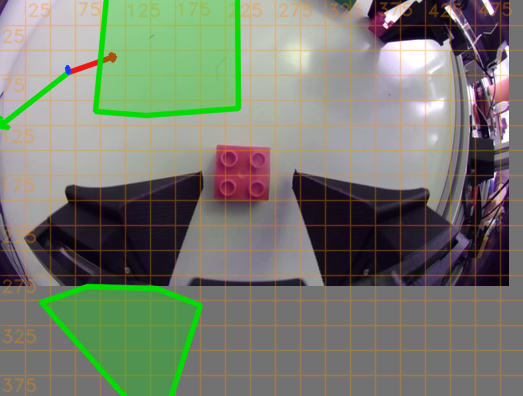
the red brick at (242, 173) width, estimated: 30 millimetres.
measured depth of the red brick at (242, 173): 97 millimetres.
